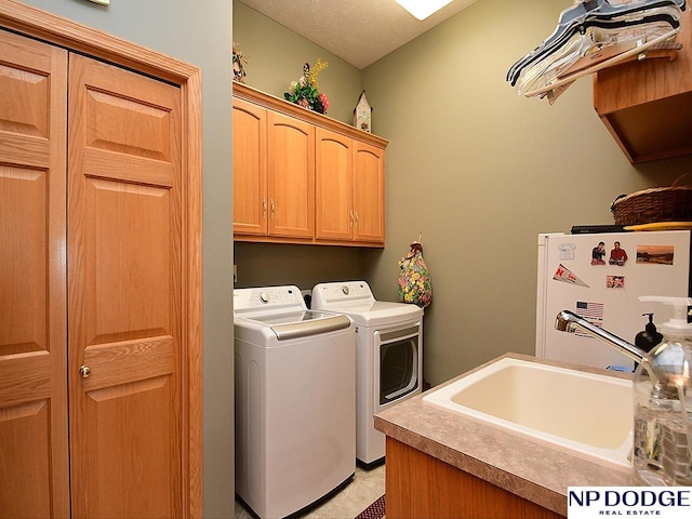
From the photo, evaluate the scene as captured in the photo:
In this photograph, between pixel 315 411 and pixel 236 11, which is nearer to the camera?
pixel 315 411

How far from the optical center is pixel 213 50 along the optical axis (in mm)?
1534

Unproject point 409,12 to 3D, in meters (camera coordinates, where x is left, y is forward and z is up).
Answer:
(-0.44, 2.36, 1.72)

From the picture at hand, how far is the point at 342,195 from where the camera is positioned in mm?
2682

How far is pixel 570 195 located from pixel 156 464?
2.56m

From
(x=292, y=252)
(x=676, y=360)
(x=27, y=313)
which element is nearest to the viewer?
(x=676, y=360)

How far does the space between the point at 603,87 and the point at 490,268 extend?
1.57 metres

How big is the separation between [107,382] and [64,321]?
28cm

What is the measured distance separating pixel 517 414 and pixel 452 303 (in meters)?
1.47

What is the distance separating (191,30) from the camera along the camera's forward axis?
4.79ft

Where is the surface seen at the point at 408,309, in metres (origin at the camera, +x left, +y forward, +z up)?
(-0.44, 2.42, -0.36)

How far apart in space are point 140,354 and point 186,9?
1.46m

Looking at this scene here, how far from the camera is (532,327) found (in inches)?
86.0

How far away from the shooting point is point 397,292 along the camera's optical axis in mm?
2951

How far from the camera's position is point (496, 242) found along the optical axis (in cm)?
235

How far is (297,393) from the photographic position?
1.75 metres

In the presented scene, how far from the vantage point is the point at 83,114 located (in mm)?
1256

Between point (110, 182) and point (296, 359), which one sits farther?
point (296, 359)

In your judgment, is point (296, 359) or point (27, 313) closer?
point (27, 313)

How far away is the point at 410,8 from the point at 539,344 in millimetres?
2169

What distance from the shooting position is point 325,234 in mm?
2566

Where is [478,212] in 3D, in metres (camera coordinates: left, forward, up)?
(-0.95, 2.44, 0.34)

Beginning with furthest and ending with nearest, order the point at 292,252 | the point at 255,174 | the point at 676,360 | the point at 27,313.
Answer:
1. the point at 292,252
2. the point at 255,174
3. the point at 27,313
4. the point at 676,360
